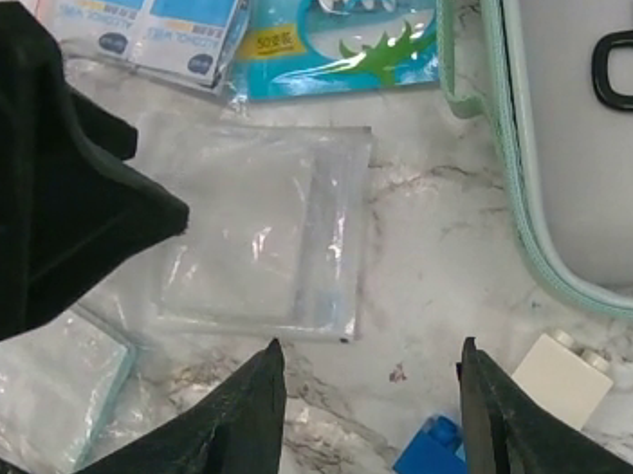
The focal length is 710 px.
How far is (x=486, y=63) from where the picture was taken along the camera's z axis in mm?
300

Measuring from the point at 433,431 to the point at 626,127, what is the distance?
14.4 centimetres

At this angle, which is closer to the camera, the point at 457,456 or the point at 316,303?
the point at 457,456

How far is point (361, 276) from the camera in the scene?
1.005ft

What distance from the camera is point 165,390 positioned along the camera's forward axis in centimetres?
32.6

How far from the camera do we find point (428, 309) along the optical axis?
0.976 feet

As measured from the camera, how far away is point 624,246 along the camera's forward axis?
27.0cm

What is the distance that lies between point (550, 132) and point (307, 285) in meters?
0.12

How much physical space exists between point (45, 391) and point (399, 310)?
168mm

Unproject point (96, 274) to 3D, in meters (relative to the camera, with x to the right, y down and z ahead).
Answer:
(-0.074, 0.013, 0.250)

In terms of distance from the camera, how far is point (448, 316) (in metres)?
0.29

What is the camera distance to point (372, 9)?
0.30 m

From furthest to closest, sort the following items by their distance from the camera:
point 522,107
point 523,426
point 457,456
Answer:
point 457,456, point 522,107, point 523,426

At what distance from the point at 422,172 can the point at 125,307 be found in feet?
0.49

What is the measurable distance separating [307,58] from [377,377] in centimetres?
14.1

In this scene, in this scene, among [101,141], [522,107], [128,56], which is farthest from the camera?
[128,56]

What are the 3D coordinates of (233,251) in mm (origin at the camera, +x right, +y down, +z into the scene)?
(-36, 7, 323)

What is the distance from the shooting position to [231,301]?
0.32 meters

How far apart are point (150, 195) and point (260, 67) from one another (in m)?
0.10

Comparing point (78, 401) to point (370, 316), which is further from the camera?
point (78, 401)

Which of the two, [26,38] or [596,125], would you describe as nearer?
[26,38]

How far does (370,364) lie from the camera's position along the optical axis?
302 mm

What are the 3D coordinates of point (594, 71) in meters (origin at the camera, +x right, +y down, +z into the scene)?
(0.112, -0.067, 0.277)
